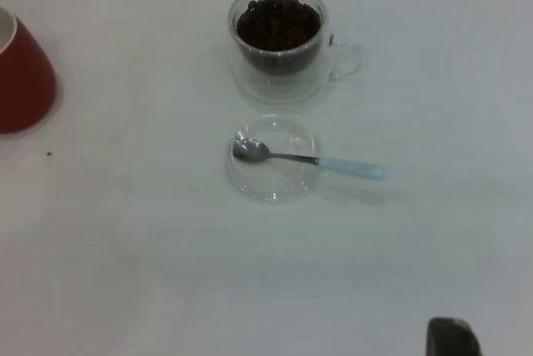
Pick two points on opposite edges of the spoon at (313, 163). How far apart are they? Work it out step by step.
True span ≈ 13.5 cm
Opposite edges: (232, 145), (379, 179)
Apparent span = sqrt((379 - 232)^2 + (179 - 145)^2) = 151 px
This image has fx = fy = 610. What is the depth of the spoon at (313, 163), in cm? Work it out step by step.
Distance from the camera = focal length * true span / apparent span = 610 * 13.5 / 151 = 54.5 cm
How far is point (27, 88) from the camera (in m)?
0.541
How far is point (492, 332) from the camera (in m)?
0.474
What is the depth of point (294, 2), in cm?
55.5
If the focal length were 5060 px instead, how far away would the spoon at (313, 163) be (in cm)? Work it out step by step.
Distance from the camera = focal length * true span / apparent span = 5060 * 13.5 / 151 = 452.4 cm
